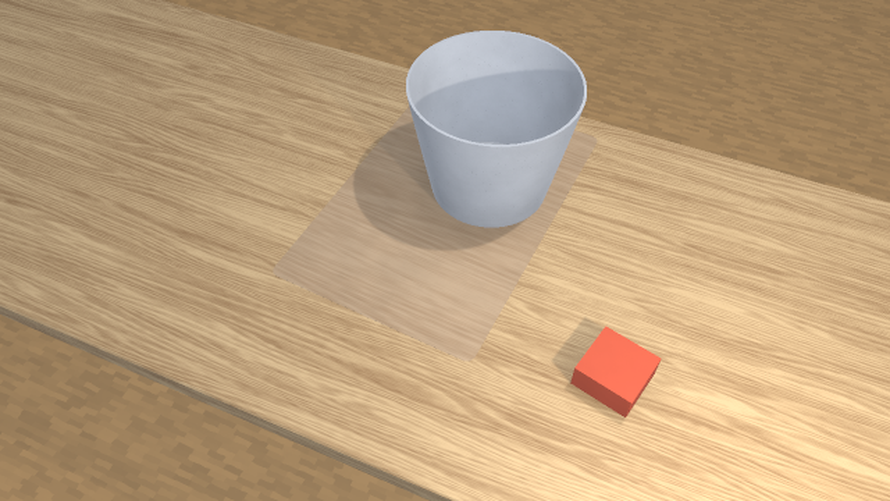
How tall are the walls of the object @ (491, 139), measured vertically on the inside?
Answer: 6.0 inches.
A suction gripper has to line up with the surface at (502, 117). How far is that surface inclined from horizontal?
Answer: 80 deg.
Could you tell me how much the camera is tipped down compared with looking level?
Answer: 51 deg.
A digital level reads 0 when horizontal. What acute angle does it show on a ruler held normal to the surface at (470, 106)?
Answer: 10 deg.
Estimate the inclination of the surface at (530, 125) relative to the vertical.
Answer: 10 deg.
